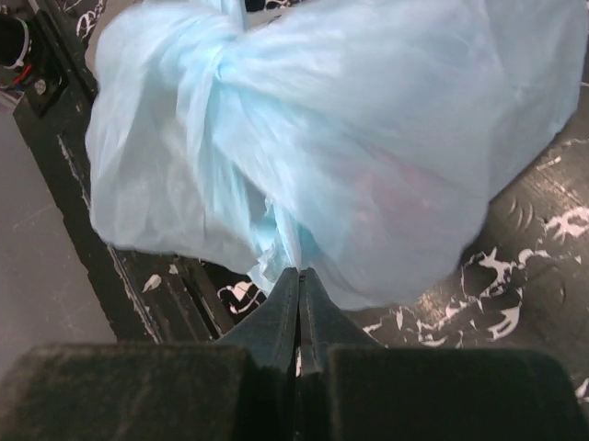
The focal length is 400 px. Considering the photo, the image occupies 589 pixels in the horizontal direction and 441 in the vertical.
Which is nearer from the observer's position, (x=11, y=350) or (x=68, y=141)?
(x=68, y=141)

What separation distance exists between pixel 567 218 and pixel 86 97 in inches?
19.70

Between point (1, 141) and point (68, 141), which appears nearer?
point (68, 141)

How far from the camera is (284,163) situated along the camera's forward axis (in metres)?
0.135

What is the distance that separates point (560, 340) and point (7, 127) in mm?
677

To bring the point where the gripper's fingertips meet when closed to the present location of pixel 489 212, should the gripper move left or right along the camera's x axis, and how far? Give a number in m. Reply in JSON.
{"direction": "right", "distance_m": 0.128}

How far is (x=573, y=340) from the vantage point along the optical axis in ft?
0.775

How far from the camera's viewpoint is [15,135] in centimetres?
55.0

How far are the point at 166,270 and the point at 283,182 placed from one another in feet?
1.018

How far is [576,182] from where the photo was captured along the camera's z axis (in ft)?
0.778

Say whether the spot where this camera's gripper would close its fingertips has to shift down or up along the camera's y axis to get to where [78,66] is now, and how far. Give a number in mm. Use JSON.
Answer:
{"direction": "up", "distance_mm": 207}

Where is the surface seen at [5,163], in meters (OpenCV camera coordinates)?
(-0.403, -0.079, 0.561)

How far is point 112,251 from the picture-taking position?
444 mm

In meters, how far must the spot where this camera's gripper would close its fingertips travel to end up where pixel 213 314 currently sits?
0.251

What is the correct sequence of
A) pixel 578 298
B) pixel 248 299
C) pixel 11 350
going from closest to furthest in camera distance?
pixel 578 298, pixel 248 299, pixel 11 350

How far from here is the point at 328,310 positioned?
0.330 ft

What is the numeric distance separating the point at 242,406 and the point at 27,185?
610mm

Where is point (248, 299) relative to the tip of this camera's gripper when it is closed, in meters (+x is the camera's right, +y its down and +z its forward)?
(-0.042, 0.050, 0.207)

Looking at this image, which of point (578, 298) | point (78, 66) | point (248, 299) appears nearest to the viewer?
point (578, 298)

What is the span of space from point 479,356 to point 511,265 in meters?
0.255

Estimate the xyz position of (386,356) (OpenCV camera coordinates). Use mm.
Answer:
(8, 12, 33)

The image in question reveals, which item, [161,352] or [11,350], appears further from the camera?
[11,350]

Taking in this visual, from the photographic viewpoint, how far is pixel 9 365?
21.74 inches

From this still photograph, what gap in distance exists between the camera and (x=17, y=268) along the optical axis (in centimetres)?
54.5

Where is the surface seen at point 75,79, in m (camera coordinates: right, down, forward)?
(-0.267, -0.172, 0.490)

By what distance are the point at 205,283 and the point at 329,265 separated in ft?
0.852

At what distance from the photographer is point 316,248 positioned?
14.3cm
